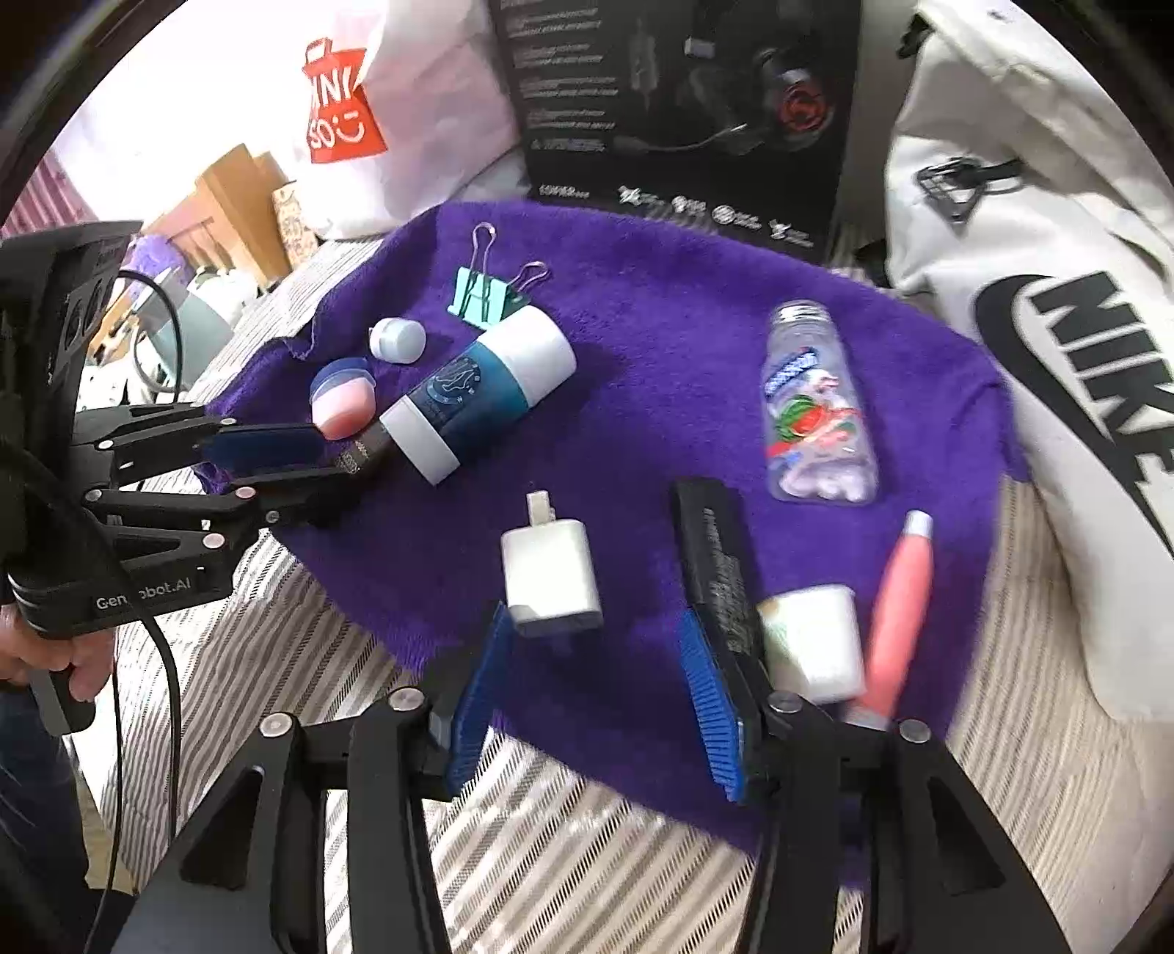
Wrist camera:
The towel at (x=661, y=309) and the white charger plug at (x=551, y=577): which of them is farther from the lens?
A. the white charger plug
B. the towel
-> B. the towel
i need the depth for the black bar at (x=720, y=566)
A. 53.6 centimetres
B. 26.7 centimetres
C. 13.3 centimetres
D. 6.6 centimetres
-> C. 13.3 centimetres
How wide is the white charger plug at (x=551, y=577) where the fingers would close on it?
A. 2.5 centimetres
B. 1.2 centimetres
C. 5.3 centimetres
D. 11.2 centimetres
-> A. 2.5 centimetres
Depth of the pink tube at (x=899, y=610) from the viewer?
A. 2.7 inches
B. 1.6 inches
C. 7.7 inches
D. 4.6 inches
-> D. 4.6 inches
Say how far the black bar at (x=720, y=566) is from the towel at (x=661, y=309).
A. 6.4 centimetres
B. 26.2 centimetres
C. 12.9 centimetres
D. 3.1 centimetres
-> C. 12.9 centimetres
